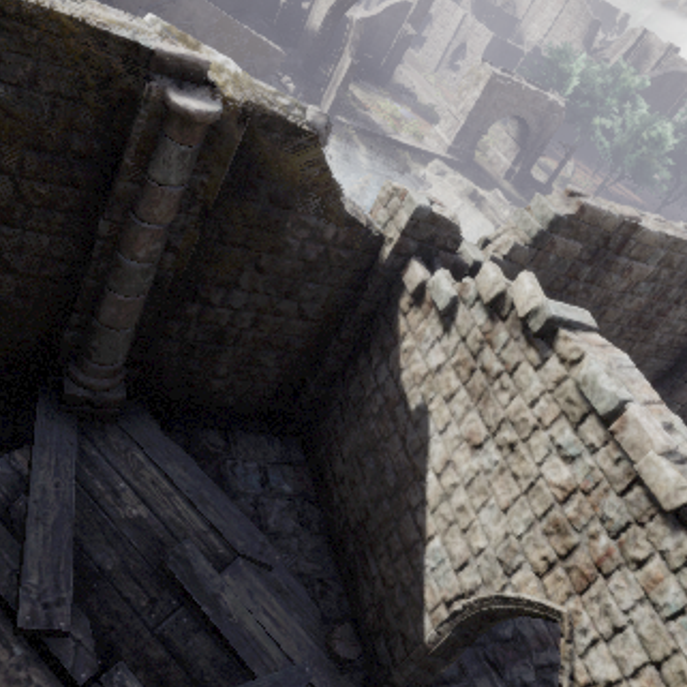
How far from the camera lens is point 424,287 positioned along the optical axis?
11638 millimetres

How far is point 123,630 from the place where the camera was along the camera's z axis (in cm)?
958

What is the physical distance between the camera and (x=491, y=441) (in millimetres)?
9777

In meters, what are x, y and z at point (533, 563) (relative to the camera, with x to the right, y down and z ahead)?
(2.44, 2.82, 8.79)

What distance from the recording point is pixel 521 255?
44.0ft

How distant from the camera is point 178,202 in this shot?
9.94 meters

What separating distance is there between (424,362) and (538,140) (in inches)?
1680

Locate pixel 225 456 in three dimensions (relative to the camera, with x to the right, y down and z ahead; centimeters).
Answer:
(-229, 220, 1334)

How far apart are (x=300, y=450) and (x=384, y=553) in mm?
3554

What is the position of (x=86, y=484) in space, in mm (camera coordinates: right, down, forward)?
(-4081, 2236, 10889)

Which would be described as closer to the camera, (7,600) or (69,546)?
(7,600)

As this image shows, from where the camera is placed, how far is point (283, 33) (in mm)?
46878

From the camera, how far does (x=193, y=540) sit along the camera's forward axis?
37.1ft

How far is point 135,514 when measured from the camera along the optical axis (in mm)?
11026

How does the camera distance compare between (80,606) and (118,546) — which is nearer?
(80,606)

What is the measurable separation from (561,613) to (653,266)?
9.10 m

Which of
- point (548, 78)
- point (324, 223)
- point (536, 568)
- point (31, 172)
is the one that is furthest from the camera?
point (548, 78)

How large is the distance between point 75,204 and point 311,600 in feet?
24.6

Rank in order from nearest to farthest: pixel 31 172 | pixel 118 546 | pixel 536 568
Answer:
1. pixel 536 568
2. pixel 31 172
3. pixel 118 546

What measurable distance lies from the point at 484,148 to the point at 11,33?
160 feet

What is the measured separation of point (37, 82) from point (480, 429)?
24.8 feet

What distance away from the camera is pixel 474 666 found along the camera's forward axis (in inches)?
489

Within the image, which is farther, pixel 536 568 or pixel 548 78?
pixel 548 78
